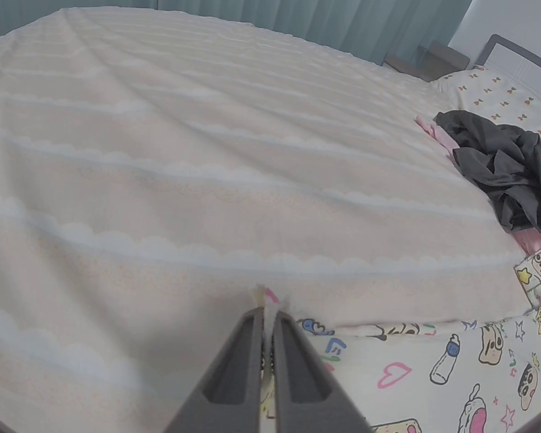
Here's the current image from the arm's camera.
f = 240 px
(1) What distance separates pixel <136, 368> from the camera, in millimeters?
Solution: The camera is 100 mm from pixel <136, 368>.
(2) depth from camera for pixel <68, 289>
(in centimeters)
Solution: That's 10.9 cm.
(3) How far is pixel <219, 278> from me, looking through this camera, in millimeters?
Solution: Maybe 145 mm.
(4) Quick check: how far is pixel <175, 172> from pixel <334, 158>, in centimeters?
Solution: Just about 17.5 cm.
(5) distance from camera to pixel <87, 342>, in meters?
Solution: 0.098 m, roughly.
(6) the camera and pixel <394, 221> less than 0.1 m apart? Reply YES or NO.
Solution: NO
